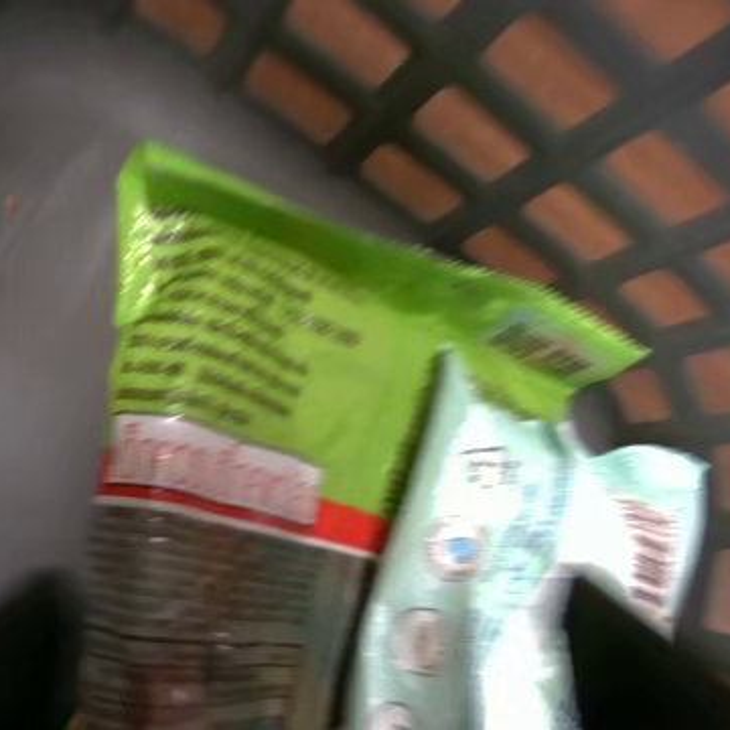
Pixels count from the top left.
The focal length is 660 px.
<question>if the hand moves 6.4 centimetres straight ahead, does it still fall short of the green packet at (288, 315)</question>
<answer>no</answer>
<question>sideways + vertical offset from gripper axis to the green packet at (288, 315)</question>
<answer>left: 0.5 centimetres, then up: 2.5 centimetres</answer>
